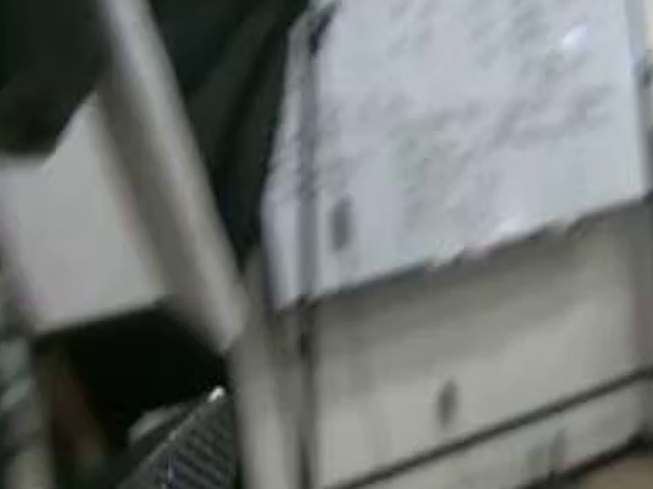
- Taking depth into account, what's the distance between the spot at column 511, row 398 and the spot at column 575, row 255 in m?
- 0.49 metres.
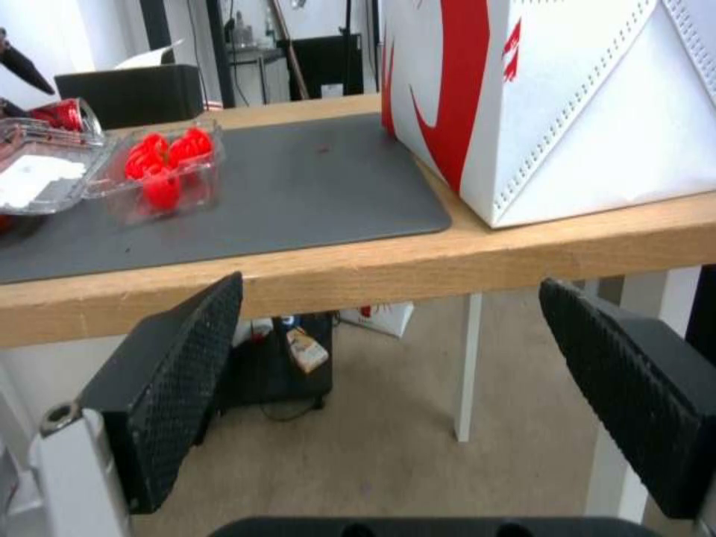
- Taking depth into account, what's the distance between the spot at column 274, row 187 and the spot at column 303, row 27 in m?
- 2.58 metres.
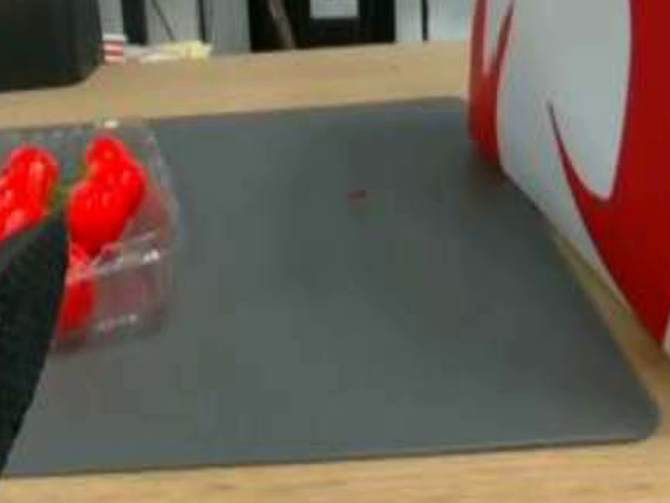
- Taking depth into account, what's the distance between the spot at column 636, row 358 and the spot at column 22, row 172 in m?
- 0.31 metres.
